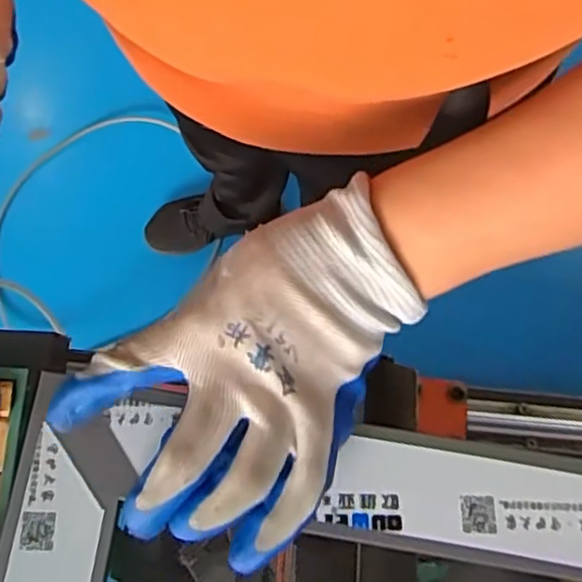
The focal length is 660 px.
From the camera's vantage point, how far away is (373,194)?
1.003 ft

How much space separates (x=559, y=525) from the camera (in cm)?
34.0

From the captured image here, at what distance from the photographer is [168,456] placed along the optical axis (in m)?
0.290

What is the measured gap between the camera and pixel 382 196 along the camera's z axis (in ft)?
0.994

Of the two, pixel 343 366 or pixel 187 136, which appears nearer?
pixel 343 366

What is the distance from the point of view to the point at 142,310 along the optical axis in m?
1.239

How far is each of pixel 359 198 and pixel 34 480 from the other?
0.202 metres

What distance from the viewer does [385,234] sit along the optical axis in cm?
30.0

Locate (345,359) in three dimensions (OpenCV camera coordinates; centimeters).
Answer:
(2.4, 2.9, 31.5)

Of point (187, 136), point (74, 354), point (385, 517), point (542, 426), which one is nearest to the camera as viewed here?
point (385, 517)

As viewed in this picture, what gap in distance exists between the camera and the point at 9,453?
0.403 meters

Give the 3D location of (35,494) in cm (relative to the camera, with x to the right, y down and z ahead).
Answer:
(-12.0, 9.2, 32.1)

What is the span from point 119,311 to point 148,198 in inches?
8.73

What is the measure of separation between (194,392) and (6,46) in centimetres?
17.8

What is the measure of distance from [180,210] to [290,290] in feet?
2.927

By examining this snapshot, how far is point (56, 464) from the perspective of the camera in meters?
0.324

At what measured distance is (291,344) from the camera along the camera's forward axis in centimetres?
30.4

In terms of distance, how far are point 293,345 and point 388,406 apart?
0.095 m

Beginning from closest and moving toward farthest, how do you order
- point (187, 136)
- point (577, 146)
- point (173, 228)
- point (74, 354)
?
point (577, 146), point (74, 354), point (187, 136), point (173, 228)

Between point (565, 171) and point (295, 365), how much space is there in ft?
0.460

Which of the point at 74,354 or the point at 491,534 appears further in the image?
the point at 74,354

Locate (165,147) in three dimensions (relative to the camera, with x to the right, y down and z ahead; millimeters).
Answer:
(-251, -284, 1254)

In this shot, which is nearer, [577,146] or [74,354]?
[577,146]
